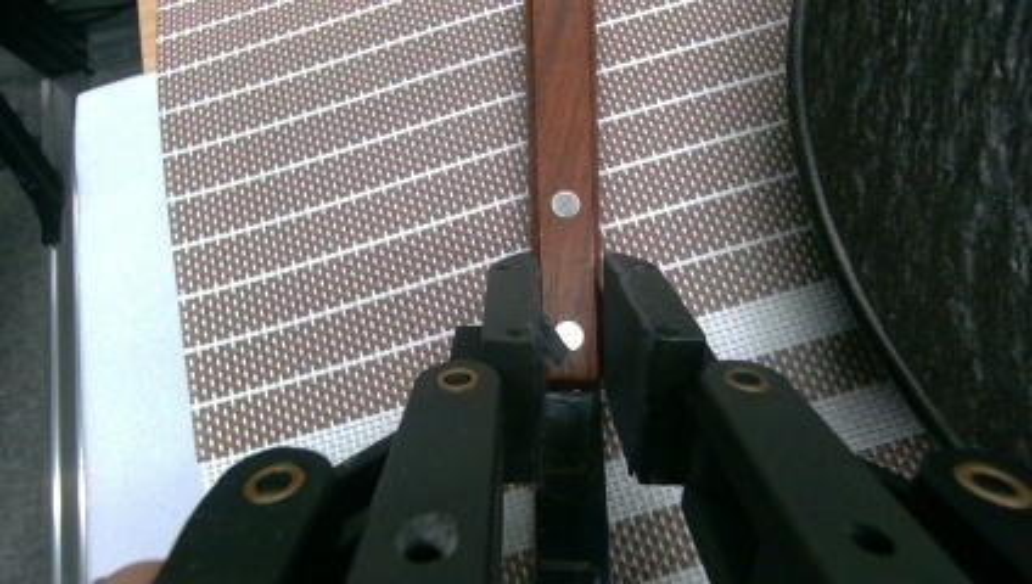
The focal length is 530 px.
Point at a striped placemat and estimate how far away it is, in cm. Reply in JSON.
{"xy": [346, 103], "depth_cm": 13.2}
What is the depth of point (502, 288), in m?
0.091
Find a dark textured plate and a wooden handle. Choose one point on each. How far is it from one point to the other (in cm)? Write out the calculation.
Dark textured plate: at (909, 69), depth ~ 10.4 cm
Wooden handle: at (553, 57), depth ~ 10.5 cm
Difference across the image ~ 7.0 cm
Depth difference = 10.5 - 10.4 = 0.1 cm
Total distance = sqrt(difference across the image**2 + depth difference**2) = sqrt(7.0**2 + 0.1**2) = 7.0 cm
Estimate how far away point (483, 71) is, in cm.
13.0
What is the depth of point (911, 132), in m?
0.100
